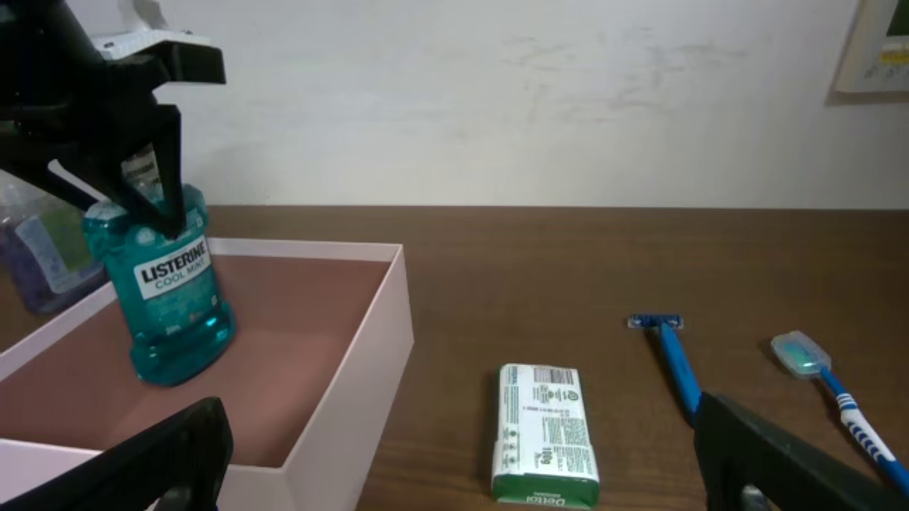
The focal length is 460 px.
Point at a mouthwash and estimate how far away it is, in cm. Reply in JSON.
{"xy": [178, 312], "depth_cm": 31.2}
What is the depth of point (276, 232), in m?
0.591
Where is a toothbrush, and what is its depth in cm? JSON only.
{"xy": [803, 356], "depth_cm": 32.8}
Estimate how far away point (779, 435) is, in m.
0.073
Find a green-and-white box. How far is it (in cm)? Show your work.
Location: (544, 462)
Endpoints: (498, 432), (588, 439)
Apparent span = √((588 - 498)² + (439 - 432)²) = 90 px
Actual span ≈ 5.1 cm
Depth = focal length × actual span / apparent span = 460 × 5.1 / 90 = 26.1 cm
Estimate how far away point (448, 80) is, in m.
0.559
